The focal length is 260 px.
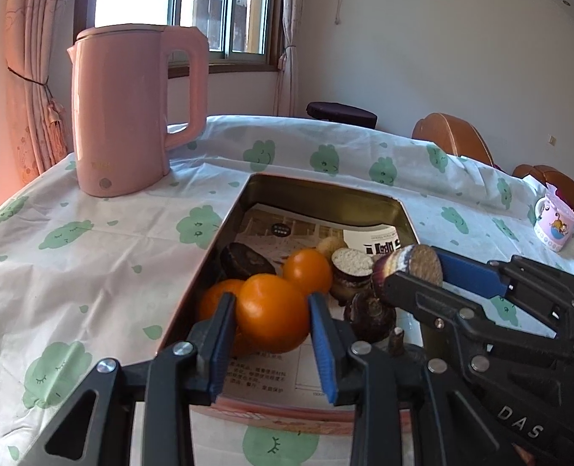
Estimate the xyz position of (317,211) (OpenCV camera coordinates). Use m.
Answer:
(0.031, -0.021, 0.259)

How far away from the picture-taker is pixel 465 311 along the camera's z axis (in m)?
0.08

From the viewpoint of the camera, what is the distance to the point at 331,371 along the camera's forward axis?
71 millimetres

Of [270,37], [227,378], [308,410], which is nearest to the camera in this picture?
[308,410]

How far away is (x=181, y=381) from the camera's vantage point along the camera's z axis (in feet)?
0.20

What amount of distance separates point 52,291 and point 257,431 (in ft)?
0.60

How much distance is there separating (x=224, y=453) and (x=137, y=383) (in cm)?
7.5

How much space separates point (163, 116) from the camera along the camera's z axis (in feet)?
0.92

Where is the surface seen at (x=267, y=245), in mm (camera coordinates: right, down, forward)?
(-17, 11, 226)

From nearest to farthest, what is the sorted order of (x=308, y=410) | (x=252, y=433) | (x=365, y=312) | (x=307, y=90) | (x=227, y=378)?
(x=308, y=410) → (x=252, y=433) → (x=227, y=378) → (x=365, y=312) → (x=307, y=90)

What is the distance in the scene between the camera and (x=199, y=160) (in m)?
0.35

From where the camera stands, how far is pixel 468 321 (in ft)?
0.25

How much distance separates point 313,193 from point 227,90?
61.67 inches

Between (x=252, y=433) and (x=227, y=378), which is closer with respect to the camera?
(x=252, y=433)

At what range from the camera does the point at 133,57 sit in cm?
19.6

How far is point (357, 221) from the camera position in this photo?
0.26 meters

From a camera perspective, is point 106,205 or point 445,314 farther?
point 106,205

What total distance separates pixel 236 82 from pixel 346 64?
116.8 cm

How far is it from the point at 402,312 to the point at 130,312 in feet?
0.66

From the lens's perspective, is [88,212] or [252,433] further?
[88,212]

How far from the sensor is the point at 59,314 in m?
0.13

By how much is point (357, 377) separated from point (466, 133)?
61.57 inches

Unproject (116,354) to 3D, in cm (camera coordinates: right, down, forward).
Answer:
(-10.6, 7.7, 12.3)
